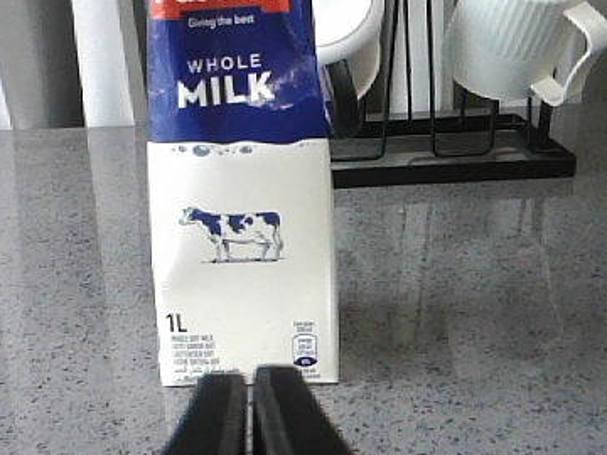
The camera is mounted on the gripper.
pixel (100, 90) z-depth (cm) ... 75.0
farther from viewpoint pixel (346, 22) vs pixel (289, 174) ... pixel (346, 22)
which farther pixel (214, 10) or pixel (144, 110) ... pixel (144, 110)
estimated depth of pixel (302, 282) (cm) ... 32.7
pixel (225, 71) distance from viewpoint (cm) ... 29.2
